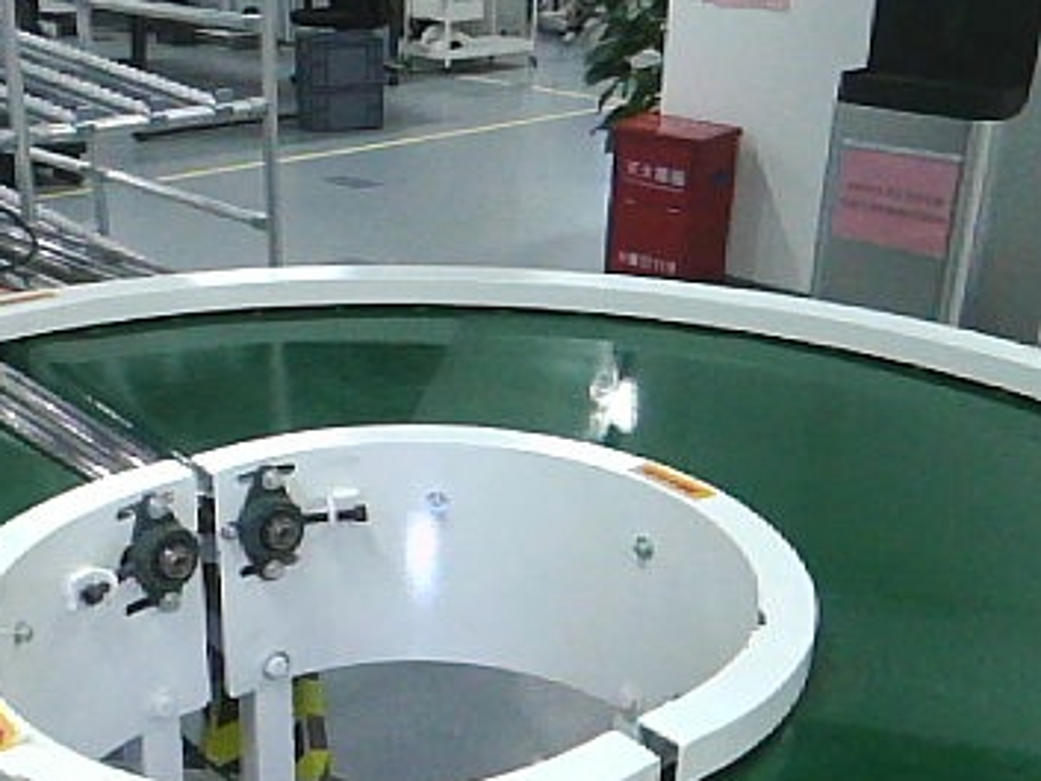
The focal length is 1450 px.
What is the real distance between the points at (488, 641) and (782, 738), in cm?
47.6
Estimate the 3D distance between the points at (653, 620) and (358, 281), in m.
0.720
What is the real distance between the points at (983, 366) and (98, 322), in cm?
98.7
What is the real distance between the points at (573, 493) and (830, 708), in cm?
36.4
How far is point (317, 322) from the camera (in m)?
1.778
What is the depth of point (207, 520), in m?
1.247
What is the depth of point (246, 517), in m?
1.266
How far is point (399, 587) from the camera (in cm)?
135.9
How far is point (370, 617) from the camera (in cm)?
137.5
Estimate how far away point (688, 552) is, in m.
1.179
